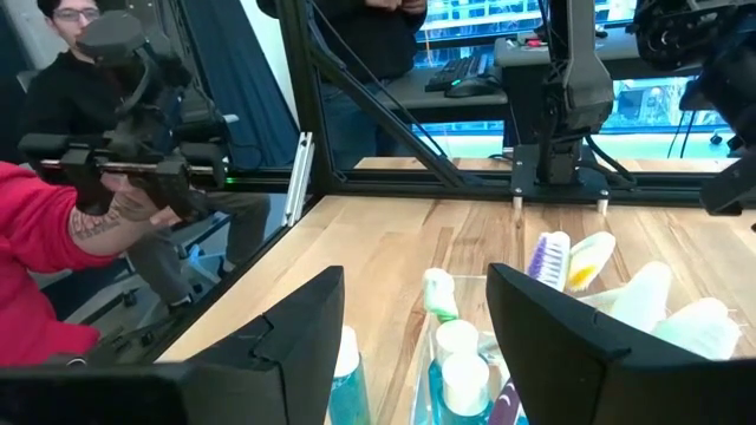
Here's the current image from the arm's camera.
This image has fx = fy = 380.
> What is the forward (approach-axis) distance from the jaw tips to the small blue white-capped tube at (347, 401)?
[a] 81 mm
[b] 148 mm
[a] 81 mm
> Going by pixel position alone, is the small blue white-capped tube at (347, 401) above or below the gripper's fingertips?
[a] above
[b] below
[b] below
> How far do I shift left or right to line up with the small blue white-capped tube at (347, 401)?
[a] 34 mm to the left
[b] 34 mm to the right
[a] 34 mm to the left
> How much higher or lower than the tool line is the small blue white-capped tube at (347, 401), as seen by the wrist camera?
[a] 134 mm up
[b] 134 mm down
[b] 134 mm down
